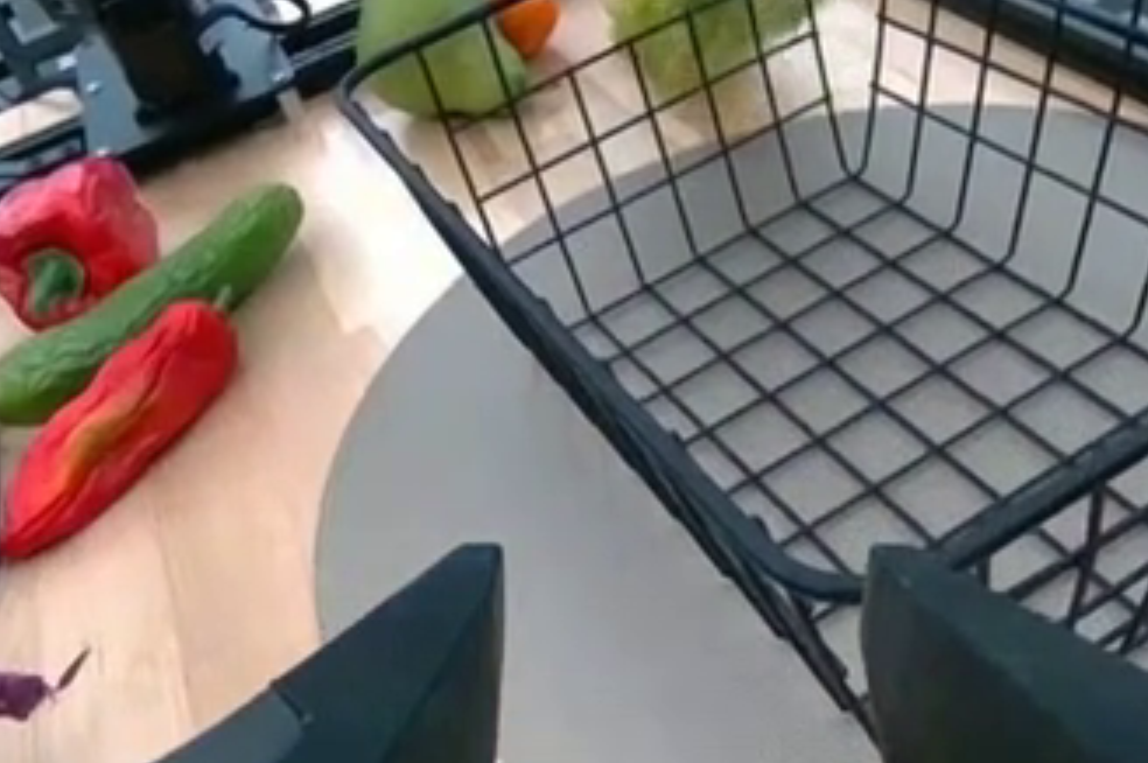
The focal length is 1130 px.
- For someone facing the lens head-on, which arm, left or right, would have to reach across their body to touch the cucumber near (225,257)?
= left
- If each half of the frame held a separate inventory, which half's inventory, right or left, would contain the round red pepper near (71,232)?
= left
